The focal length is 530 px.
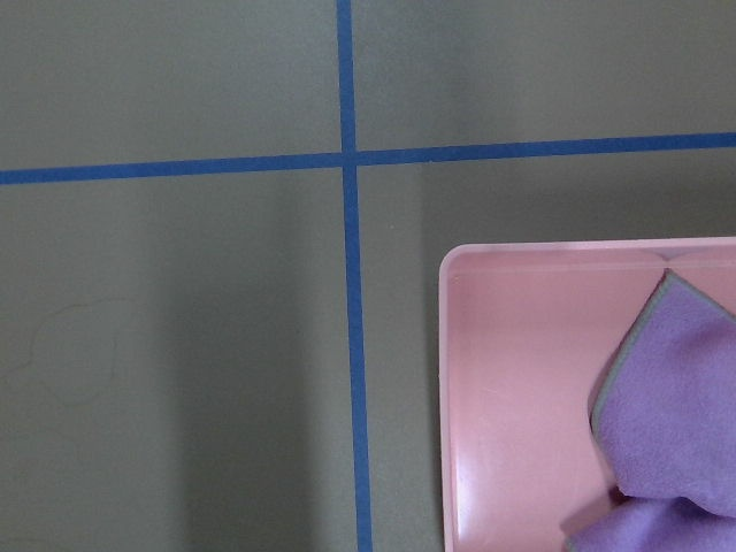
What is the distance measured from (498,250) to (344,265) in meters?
0.134

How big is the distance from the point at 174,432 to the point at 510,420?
0.230 metres

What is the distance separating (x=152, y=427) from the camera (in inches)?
14.54

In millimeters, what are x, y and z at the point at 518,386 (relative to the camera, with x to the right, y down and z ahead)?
(100, 76, 357)

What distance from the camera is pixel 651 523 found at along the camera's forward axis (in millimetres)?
329

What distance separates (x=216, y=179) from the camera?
372mm

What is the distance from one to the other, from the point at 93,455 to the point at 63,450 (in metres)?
0.022

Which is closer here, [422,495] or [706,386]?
[706,386]

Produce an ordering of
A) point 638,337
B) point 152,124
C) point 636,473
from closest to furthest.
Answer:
point 636,473
point 638,337
point 152,124

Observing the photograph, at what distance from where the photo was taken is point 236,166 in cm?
37.2

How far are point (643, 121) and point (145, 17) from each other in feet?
1.164

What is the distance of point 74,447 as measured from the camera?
37.1 cm

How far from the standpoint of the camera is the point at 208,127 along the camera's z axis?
0.373 meters

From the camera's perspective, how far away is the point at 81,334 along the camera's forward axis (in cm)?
37.2

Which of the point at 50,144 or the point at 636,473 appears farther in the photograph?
the point at 50,144

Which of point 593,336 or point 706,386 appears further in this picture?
point 593,336

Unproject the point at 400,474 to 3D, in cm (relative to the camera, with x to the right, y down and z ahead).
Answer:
(2.1, 13.7, 36.3)

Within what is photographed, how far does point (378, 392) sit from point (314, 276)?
0.300 feet

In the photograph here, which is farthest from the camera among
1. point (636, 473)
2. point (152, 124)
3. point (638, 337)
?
point (152, 124)

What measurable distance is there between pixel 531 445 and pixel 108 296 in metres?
0.308

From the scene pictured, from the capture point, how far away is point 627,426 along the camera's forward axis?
326 mm

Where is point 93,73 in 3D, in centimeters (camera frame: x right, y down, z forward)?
(-19.6, -14.3, 37.7)

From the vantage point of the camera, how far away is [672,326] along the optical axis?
0.350 meters
